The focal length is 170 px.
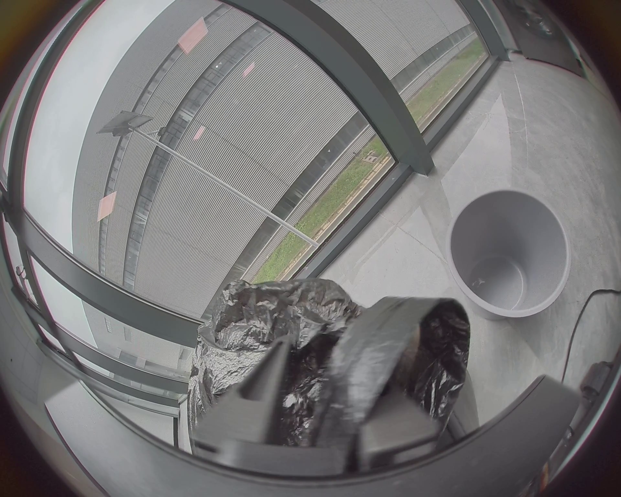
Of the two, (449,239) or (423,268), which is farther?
(423,268)

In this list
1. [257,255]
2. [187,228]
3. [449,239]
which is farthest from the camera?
[257,255]

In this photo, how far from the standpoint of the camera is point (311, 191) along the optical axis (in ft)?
2.19

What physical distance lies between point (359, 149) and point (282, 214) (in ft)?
1.42

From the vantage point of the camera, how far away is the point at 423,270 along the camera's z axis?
47.7 centimetres

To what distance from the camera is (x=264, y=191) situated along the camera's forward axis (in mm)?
598

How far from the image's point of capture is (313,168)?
615mm

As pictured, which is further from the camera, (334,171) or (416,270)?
(334,171)

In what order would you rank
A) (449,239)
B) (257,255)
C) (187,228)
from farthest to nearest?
1. (257,255)
2. (187,228)
3. (449,239)

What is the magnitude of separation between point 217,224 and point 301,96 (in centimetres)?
56.1

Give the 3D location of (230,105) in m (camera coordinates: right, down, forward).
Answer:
(-0.257, -0.462, 0.400)

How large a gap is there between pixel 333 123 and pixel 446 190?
1.666 feet

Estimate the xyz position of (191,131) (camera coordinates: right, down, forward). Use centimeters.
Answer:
(-39.0, -38.2, 40.1)

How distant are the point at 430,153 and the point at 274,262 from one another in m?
0.94

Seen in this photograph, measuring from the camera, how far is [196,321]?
0.83 m

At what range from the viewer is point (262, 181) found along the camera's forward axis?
0.57 metres

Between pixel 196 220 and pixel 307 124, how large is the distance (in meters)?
0.55

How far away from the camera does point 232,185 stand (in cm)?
54.2

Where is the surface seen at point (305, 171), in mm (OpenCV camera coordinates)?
(-20, -298, 612)

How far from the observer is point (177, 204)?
503 mm

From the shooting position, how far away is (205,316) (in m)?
0.84

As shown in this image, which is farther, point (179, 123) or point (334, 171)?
point (334, 171)

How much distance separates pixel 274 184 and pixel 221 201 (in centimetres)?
20.6
